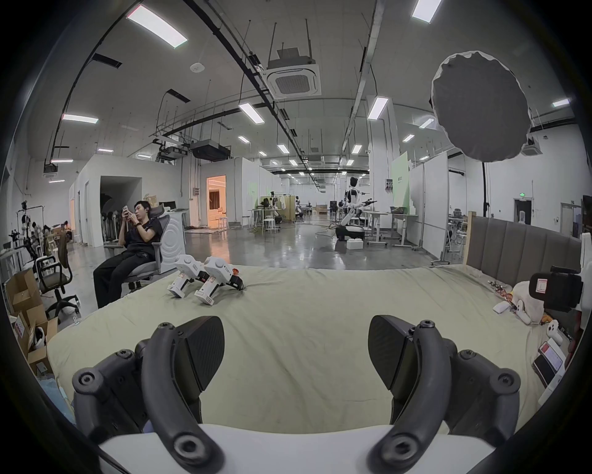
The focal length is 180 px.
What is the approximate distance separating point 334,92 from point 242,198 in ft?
17.280

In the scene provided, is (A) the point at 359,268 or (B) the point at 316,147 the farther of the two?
(B) the point at 316,147

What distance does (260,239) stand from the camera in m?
4.692

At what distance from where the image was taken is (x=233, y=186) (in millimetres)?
6756

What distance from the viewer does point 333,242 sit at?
4.128m

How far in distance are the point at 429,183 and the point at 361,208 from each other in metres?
1.814

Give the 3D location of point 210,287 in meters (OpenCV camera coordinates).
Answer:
(-0.355, 0.209, 0.651)

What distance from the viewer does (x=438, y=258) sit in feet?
7.385

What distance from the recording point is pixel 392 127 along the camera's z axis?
15.920 feet

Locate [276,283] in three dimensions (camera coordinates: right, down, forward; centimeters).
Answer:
(-9.8, 22.8, 83.6)

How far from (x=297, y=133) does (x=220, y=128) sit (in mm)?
3360

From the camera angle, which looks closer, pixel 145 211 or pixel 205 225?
pixel 145 211

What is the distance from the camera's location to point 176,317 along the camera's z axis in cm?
50.4

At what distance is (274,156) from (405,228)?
629.7 cm

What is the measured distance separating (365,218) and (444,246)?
242.5cm

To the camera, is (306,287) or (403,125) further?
(403,125)

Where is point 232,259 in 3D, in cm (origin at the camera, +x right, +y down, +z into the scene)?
(-114.2, 39.6, 300.1)

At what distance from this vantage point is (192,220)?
653.1 cm

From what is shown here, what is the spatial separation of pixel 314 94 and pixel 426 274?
12.509ft

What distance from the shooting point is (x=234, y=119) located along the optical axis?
558.0 cm

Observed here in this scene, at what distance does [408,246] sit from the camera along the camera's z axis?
3313 millimetres

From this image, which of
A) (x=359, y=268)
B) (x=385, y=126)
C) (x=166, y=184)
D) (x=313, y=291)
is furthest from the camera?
(x=166, y=184)

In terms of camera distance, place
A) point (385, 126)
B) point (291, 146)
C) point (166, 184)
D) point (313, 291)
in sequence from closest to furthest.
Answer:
point (313, 291)
point (385, 126)
point (166, 184)
point (291, 146)
